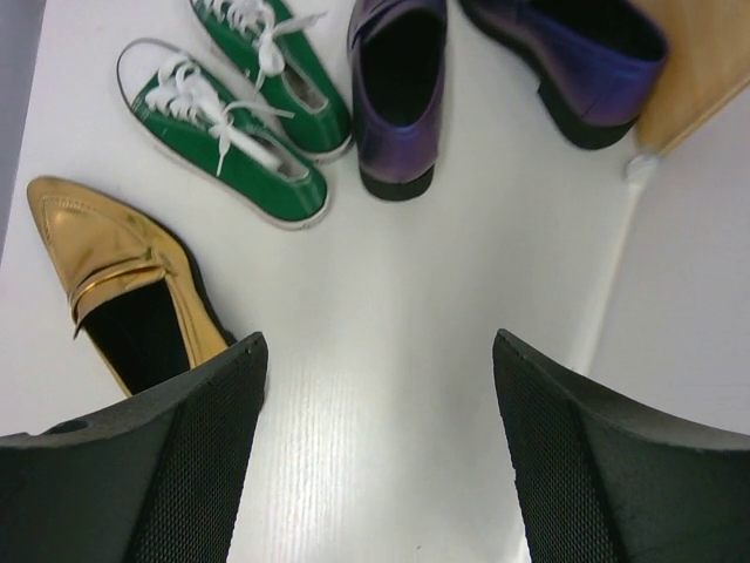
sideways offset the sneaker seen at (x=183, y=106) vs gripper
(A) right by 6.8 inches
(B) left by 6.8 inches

B

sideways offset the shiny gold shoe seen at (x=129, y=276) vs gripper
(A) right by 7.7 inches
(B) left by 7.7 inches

B

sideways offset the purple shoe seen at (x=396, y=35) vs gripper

Right by 0.6 inches

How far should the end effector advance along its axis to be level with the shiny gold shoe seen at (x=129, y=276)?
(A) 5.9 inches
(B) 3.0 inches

A

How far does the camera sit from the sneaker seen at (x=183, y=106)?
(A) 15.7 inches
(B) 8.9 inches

A

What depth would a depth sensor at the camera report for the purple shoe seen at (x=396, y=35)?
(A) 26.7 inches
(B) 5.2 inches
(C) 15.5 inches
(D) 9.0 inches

C

